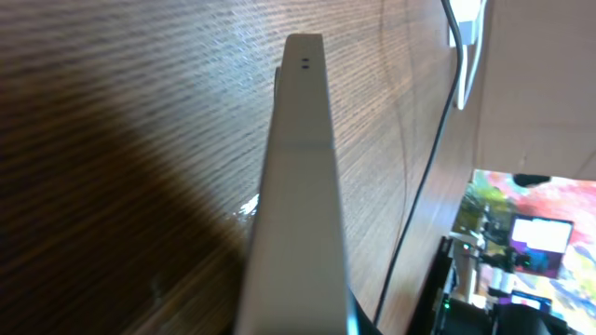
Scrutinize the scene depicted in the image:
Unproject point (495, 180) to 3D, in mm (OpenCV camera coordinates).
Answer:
(1444, 87, 2194)

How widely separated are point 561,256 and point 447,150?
7.576 feet

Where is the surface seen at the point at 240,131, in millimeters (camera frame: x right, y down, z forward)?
(-21, -13, 108)

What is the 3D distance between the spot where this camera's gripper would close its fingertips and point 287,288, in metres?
0.054

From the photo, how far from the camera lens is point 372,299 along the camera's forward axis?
10.34 inches

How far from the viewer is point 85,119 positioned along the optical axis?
0.069 meters

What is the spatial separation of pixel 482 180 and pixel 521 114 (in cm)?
174.3

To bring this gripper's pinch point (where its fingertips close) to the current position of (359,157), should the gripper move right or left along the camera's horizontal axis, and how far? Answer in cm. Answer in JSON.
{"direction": "right", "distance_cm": 4.0}

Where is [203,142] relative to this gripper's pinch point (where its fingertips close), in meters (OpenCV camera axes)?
(-0.029, -0.042, 0.001)

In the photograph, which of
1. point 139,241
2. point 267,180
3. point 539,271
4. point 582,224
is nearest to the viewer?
point 267,180

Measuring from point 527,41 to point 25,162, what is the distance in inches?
34.17

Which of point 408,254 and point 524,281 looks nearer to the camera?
point 408,254

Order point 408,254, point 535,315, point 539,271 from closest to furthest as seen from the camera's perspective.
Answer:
point 408,254 < point 535,315 < point 539,271

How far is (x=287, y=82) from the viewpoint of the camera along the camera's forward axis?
0.076 meters

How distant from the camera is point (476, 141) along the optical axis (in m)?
0.790

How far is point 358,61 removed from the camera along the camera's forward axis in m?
0.174

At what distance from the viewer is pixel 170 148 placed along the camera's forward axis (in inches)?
3.44

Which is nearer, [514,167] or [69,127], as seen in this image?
[69,127]

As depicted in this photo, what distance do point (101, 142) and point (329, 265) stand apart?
0.062 meters

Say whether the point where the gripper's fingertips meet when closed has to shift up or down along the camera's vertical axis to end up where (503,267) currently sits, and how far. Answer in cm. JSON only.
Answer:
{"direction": "down", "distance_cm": 61.4}

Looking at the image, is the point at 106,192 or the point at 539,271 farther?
the point at 539,271

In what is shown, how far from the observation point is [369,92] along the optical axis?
19.2 centimetres

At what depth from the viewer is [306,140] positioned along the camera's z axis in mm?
64

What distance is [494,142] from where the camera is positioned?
2.586ft

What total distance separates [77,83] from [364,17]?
0.153 meters

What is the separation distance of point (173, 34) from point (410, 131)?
239 mm

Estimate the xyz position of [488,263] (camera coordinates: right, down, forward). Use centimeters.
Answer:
(125.7, 63.4, 198.3)
